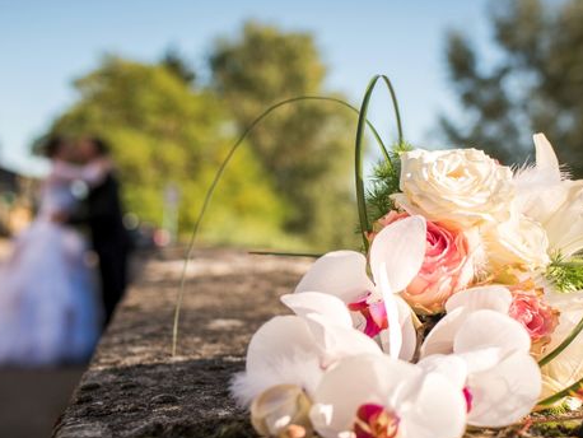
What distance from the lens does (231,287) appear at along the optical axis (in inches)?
149

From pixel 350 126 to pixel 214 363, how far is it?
4430cm

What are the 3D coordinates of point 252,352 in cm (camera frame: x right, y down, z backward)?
(-6, 21, -118)

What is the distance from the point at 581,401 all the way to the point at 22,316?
7.83 m

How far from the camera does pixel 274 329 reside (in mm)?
1180

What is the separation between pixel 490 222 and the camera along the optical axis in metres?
1.38

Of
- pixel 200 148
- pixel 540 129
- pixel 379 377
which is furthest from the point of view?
pixel 200 148

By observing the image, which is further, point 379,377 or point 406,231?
point 406,231

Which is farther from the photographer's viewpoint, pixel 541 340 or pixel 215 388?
pixel 215 388

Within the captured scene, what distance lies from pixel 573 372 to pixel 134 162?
37.0 metres

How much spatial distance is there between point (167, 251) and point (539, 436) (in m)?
5.90

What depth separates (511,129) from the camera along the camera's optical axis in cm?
2471

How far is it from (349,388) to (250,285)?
9.07 ft

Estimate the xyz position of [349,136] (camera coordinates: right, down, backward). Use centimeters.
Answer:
(381, -540, -4908)

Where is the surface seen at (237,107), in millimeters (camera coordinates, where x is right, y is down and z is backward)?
(-3370, -6945, -46689)

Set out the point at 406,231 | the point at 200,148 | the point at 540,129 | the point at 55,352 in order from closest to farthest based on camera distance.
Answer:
1. the point at 406,231
2. the point at 55,352
3. the point at 540,129
4. the point at 200,148

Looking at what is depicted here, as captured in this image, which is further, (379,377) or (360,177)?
(360,177)

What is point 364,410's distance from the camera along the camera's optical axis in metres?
1.04

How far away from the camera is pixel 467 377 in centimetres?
115

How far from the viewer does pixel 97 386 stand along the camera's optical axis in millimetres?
1644

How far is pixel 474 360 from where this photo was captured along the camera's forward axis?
45.1 inches

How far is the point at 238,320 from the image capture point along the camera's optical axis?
268cm

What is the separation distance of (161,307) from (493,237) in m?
1.96
